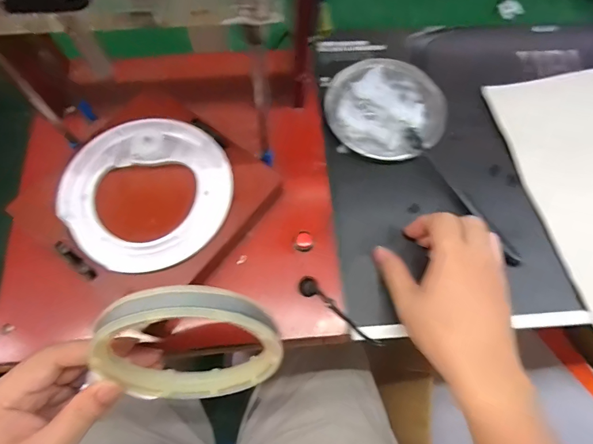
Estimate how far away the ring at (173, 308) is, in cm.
26.5
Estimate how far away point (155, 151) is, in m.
0.309
